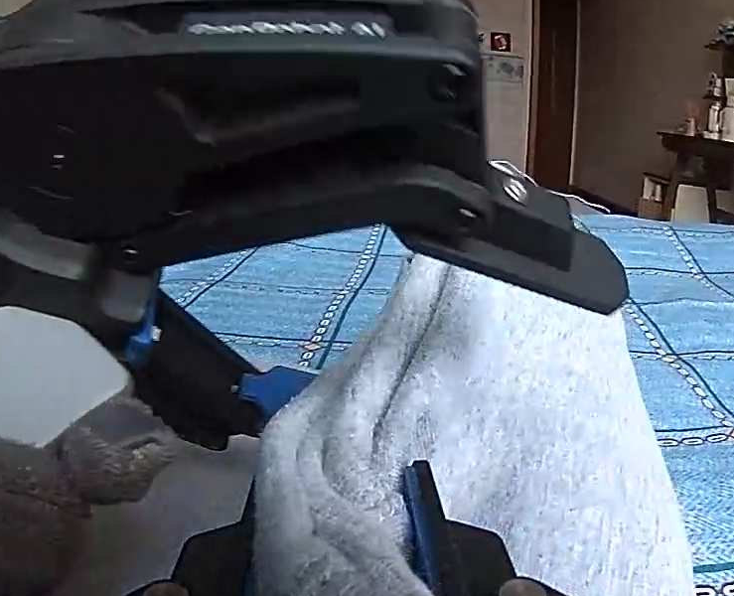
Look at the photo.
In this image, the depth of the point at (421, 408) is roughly 5.3 inches.
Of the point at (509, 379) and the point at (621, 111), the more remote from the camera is the point at (621, 111).
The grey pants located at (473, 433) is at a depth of 5.3 inches.
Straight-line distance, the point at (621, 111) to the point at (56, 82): 196.7 inches.
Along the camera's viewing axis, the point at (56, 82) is 3.1 inches out.
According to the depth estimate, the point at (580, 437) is 5.4 inches from the camera.
